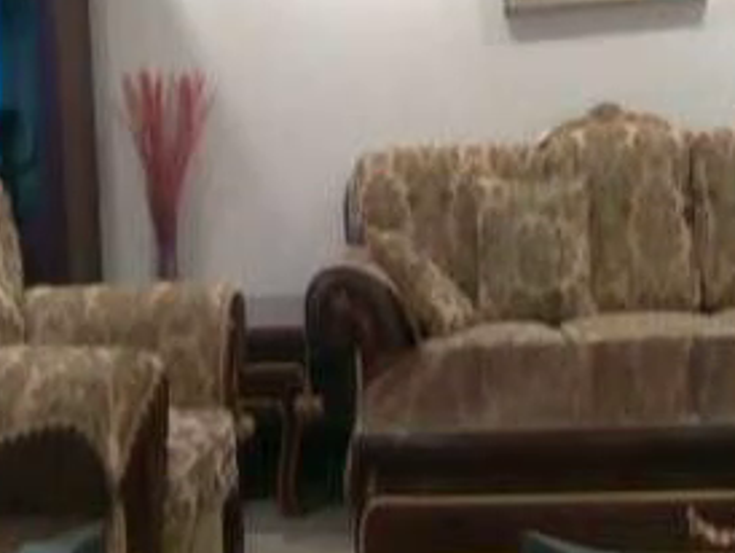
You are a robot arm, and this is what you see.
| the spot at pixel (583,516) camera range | 168 cm. |
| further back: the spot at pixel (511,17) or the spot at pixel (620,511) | The spot at pixel (511,17). |
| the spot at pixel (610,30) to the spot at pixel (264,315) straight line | 168 cm. |
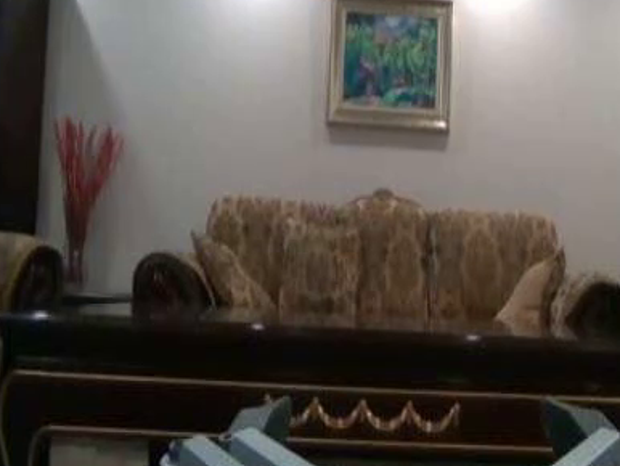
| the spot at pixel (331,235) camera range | 289 cm. |
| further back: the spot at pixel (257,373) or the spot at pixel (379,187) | The spot at pixel (379,187). |
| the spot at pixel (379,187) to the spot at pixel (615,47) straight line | 171 cm. |
